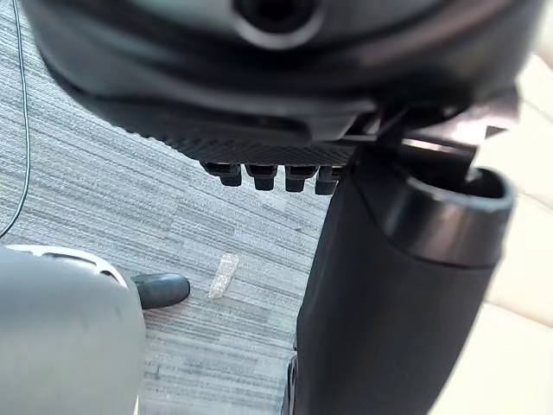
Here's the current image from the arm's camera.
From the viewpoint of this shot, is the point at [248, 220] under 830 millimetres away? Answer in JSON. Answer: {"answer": true}
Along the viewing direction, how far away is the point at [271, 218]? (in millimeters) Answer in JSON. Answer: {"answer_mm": 634}
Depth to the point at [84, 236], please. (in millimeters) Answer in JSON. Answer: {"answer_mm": 490}
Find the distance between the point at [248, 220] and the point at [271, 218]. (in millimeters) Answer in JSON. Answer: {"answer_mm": 59}
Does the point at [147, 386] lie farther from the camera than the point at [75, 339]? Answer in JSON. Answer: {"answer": true}
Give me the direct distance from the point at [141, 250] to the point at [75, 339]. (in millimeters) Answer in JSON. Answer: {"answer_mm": 389}
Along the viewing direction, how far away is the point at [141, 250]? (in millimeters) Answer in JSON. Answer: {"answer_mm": 523}
